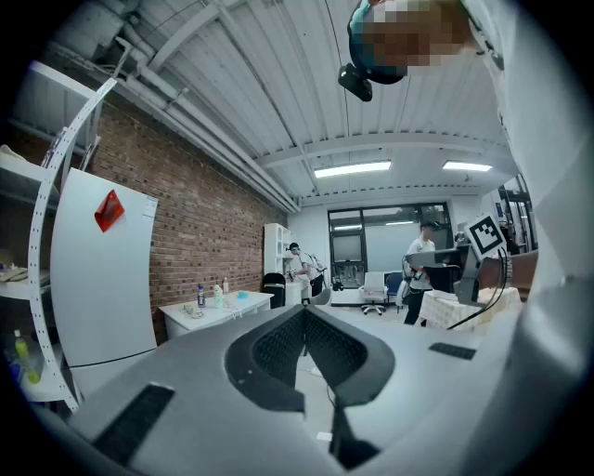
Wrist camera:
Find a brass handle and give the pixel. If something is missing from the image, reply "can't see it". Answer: can't see it
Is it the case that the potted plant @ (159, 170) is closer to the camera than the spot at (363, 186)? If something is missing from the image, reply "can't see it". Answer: can't see it
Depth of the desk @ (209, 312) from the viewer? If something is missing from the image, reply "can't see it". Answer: 3.3 feet
